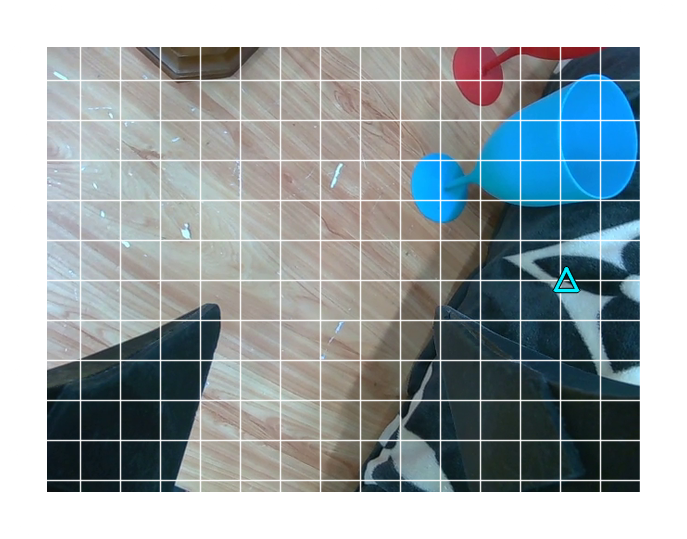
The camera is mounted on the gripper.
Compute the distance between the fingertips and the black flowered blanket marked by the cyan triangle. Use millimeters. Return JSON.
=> {"value_mm": 199}
